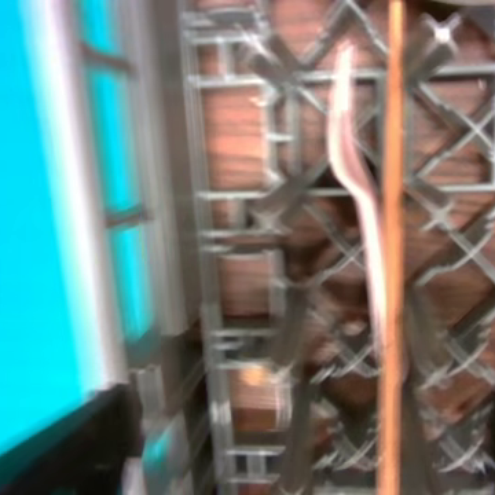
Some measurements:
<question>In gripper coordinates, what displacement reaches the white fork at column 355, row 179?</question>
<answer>Right: 1.7 centimetres; up: 2.1 centimetres; forward: 10.4 centimetres.</answer>
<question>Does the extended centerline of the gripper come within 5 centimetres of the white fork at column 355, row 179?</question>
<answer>Yes.</answer>
